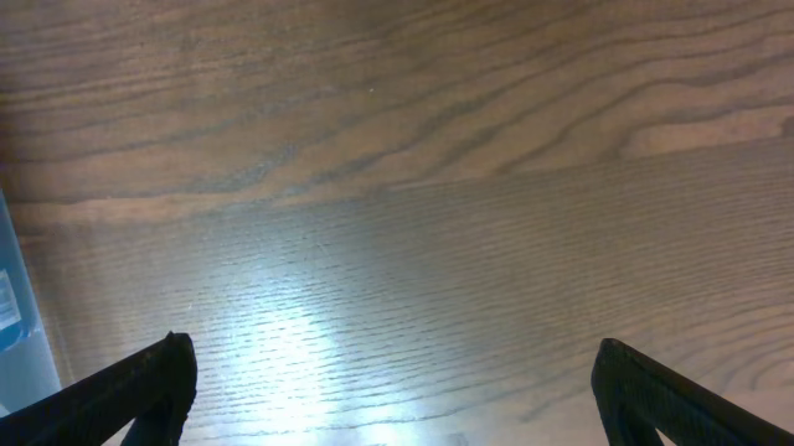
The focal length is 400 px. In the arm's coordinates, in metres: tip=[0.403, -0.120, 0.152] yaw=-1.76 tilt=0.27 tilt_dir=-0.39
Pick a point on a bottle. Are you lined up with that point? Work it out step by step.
Bottle: at (29, 373)
Spot straight below the gripper: (380, 234)
Gap right in the image ≈ -0.228 m
Gap up in the image ≈ -0.091 m
Image right, in the arm's axes = (cos(yaw), sin(yaw)) = (cos(-1.76), sin(-1.76)) = (-0.188, -0.982)
Image up, in the arm's axes = (-sin(yaw), cos(yaw)) = (0.982, -0.188)
Move = gap right · image right + gap up · image up = -0.228 · (-0.188, -0.982) + (-0.091) · (0.982, -0.188) = (-0.046, 0.241) m
Goal = tip + move = (0.403, -0.120) + (-0.046, 0.241) = (0.357, 0.121) m
Length of the move = √((-0.046)² + 0.241²) = 0.245 m
Lined up (within 0.02 m)? 0.245 ≥ 0.02, so no
